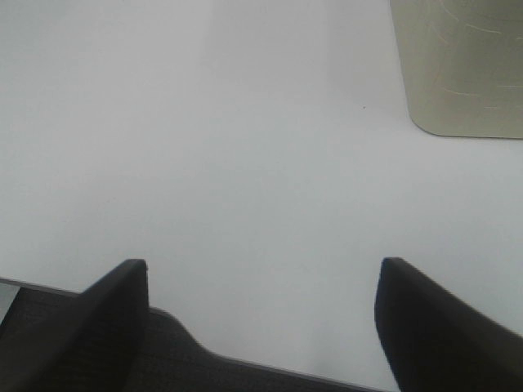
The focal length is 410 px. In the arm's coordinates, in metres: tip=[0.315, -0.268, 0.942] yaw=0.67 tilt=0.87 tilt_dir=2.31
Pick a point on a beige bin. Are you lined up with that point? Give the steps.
Beige bin: pixel (458, 64)
Where the gripper would land if it went straight down: (278, 361)
Gap right in the picture ≈ 0.157 m
Gap up in the picture ≈ 0.220 m
Picture right, in the arm's axes = (cos(yaw), sin(yaw)) = (cos(0.67), sin(0.67)) = (0.784, 0.621)
Picture up, in the arm's axes = (-sin(yaw), cos(yaw)) = (-0.621, 0.784)
Move = gap right · picture right + gap up · picture up = 0.157 · (0.784, 0.621) + 0.220 · (-0.621, 0.784) = (-0.014, 0.270) m
Goal = tip + move = (0.315, -0.268) + (-0.014, 0.270) = (0.301, 0.002) m
Distance to move = √((-0.014)² + 0.270²) = 0.270 m
Lined up (within 0.02 m)? 0.270 ≥ 0.02, so no
